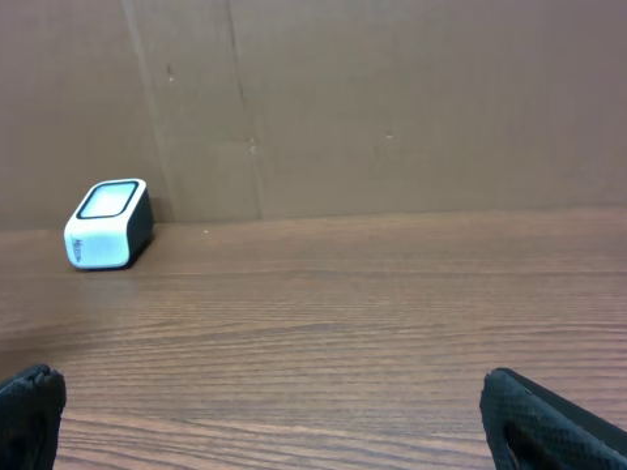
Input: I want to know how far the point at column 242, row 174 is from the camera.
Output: 24.7 inches
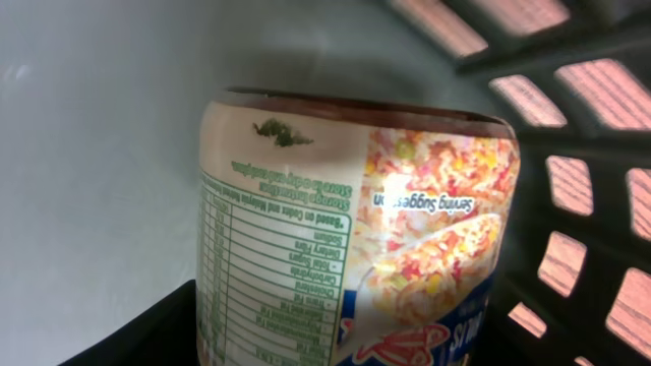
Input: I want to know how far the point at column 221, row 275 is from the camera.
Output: 2.6 inches
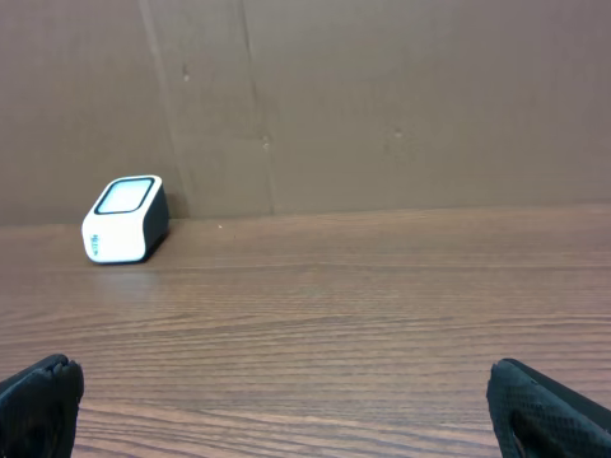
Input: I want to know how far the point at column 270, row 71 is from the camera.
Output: 22.2 inches
